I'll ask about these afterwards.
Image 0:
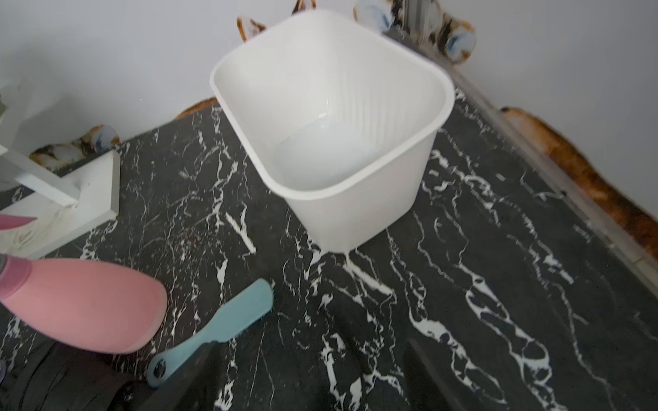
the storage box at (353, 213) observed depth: 22.6 cm
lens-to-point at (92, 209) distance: 40.0 cm
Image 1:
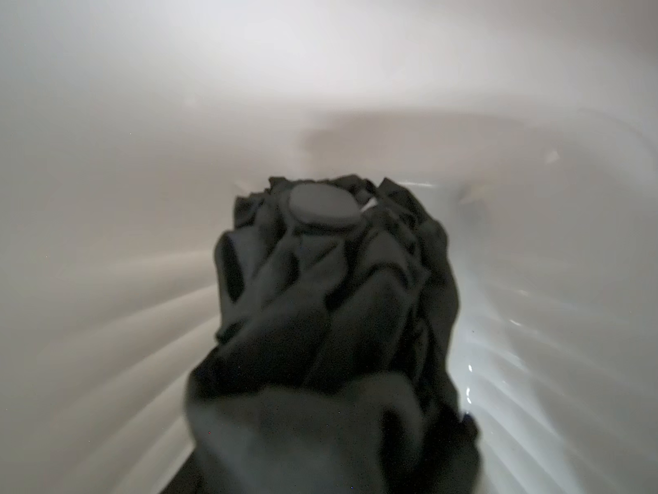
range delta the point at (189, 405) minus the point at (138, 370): -10.6 cm
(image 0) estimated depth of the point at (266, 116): 35.6 cm
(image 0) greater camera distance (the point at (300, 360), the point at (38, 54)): the point at (38, 54)
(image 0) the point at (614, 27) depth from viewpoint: 25.5 cm
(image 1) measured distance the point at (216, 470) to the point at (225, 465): 0.6 cm
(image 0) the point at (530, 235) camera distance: 27.1 cm
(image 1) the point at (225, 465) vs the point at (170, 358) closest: the point at (225, 465)
